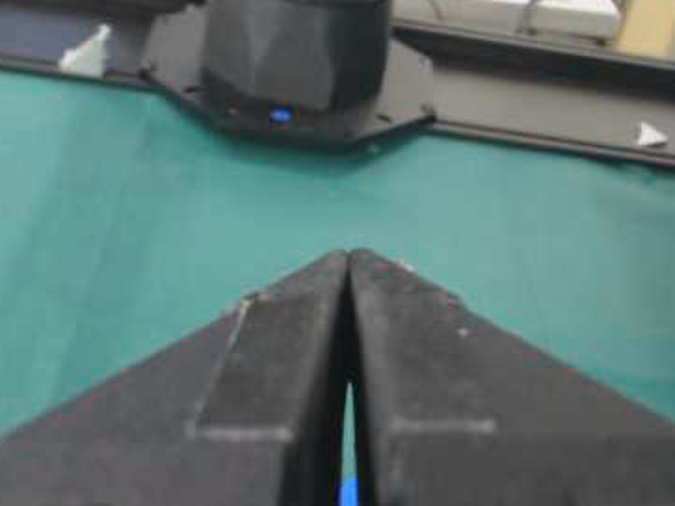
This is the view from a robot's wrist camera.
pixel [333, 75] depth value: 77.9 centimeters
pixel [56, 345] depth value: 59.2 centimeters
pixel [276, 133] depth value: 77.2 centimeters
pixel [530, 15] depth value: 118.4 centimeters
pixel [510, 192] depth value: 77.6 centimeters
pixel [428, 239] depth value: 71.6 centimeters
